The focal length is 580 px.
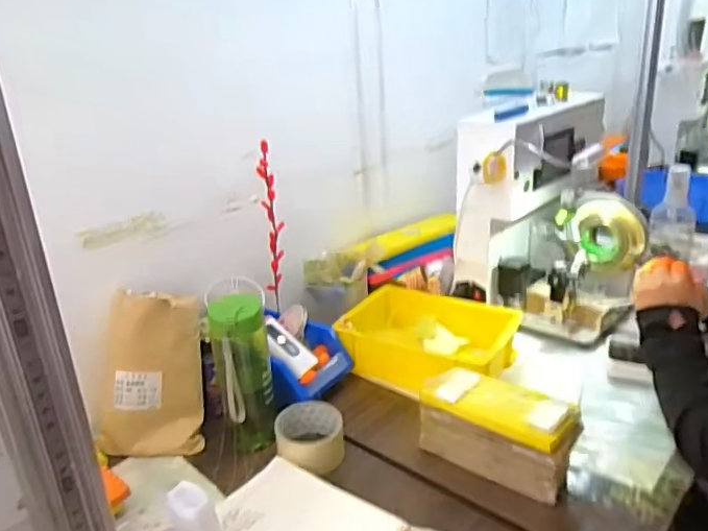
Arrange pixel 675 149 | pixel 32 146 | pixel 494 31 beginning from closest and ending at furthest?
pixel 32 146
pixel 494 31
pixel 675 149

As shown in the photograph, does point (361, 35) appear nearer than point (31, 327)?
No

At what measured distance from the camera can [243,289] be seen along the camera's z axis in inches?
34.49

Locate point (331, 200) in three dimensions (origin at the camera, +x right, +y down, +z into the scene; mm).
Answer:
(-42, -114, 1021)

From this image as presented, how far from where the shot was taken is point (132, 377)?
72.9 cm

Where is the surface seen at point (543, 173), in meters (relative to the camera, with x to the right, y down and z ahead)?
(0.306, -0.149, 0.967)

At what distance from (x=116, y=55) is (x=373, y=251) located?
0.480m

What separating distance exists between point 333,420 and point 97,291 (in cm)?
35.5

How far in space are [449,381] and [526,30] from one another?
3.738 ft

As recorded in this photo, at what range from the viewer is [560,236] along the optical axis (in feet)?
3.192

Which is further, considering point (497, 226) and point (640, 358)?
point (497, 226)

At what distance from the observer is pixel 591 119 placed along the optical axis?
1085 millimetres

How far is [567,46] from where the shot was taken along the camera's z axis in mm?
1703

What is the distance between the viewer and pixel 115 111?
699mm

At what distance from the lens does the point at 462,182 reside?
3.215 ft

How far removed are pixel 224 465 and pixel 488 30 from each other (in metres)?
1.112

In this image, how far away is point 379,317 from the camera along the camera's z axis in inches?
38.28

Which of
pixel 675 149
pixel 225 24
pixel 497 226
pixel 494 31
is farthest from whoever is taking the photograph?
pixel 675 149

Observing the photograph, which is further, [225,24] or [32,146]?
[225,24]

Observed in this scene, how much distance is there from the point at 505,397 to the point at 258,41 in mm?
602

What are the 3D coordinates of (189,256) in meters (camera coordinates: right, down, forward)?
(-0.241, -0.014, 0.836)

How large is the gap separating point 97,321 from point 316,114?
47.7cm

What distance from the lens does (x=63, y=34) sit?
2.093 feet
